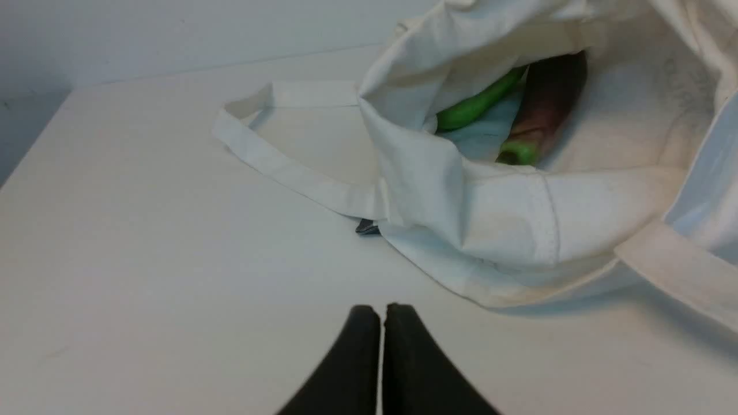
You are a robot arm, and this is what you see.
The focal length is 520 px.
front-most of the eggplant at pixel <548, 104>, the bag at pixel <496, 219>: bag
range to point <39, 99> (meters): 0.531
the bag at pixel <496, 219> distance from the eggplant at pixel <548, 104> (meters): 0.115
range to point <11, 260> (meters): 0.338
